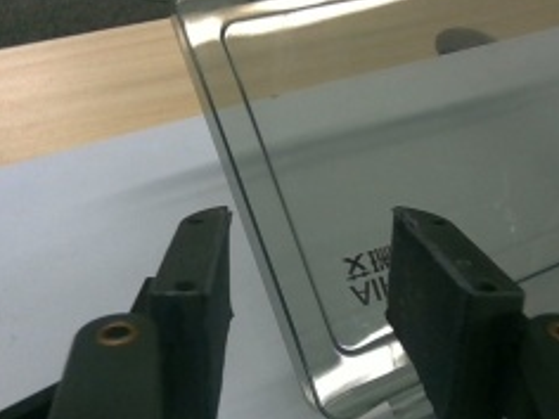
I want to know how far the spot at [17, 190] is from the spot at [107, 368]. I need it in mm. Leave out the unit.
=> 157
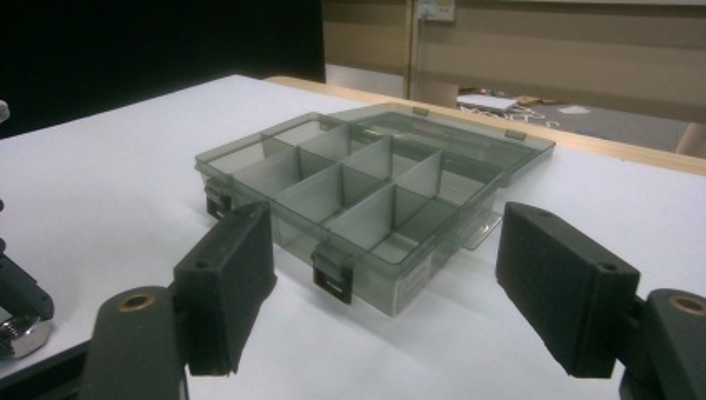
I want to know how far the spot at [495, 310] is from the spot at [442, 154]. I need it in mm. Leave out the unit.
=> 124
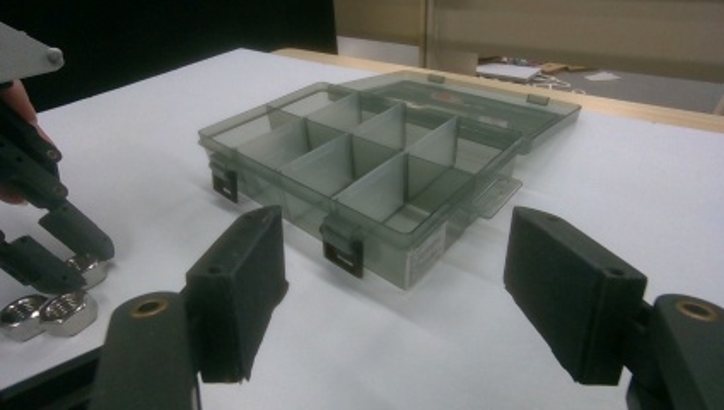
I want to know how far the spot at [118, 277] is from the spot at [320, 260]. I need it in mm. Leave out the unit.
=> 122
